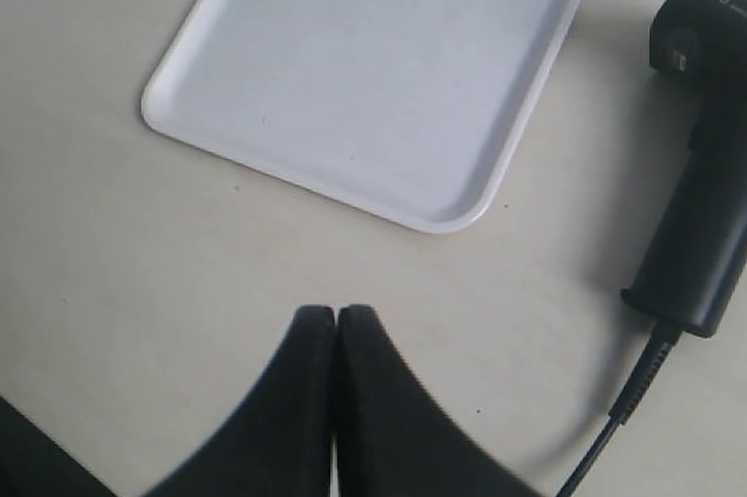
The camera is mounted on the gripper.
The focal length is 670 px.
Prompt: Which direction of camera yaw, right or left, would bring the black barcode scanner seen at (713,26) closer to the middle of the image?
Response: Right.

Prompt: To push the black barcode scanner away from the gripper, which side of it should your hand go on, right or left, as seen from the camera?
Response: Left.

